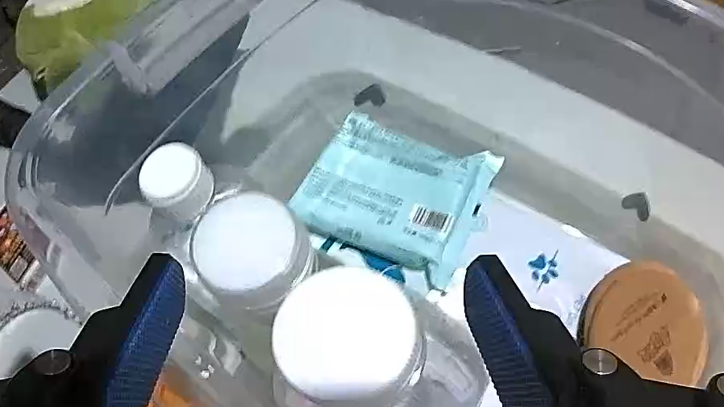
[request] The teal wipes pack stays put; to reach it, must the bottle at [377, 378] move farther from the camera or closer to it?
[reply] farther
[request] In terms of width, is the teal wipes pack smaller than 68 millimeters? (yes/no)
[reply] no
